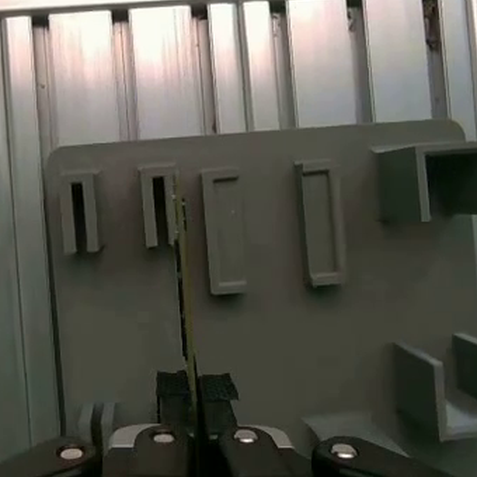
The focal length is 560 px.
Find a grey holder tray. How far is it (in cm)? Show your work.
Pixel: (333, 247)
Opposite edges: (58, 331), (476, 300)
Span in pixels = √((476 − 58)² + (331 − 300)²) = 419 px
Actual span ≈ 20.6 cm
Distance from the camera = focal length × actual span / span in pixels = 560 × 20.6 / 419 = 27.5 cm
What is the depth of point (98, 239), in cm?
25.0
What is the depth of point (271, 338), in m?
0.268
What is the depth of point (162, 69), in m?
0.277
